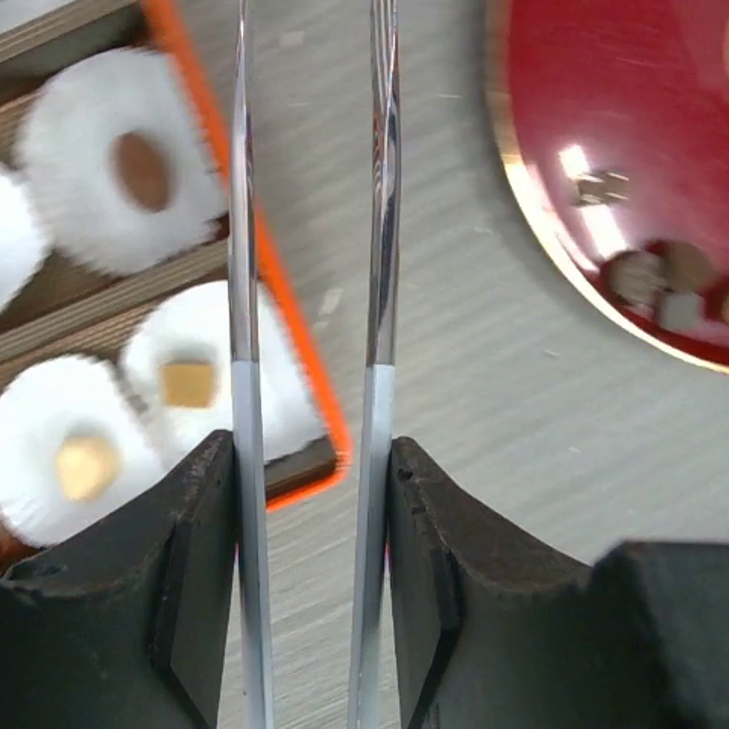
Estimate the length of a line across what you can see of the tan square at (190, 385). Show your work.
Real span: about 2.4 cm
Edges: (163, 385), (214, 385)
Span in the image = 214 - 163 = 51 px
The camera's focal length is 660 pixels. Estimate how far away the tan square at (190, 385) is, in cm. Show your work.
Distance from the camera = focal length * real span / span in the image = 660 * 2.4 / 51 = 31.1 cm
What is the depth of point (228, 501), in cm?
12.7
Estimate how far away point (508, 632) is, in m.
0.050
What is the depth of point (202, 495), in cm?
10.4
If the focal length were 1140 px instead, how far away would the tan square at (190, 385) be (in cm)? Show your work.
Distance from the camera = focal length * real span / span in the image = 1140 * 2.4 / 51 = 53.6 cm
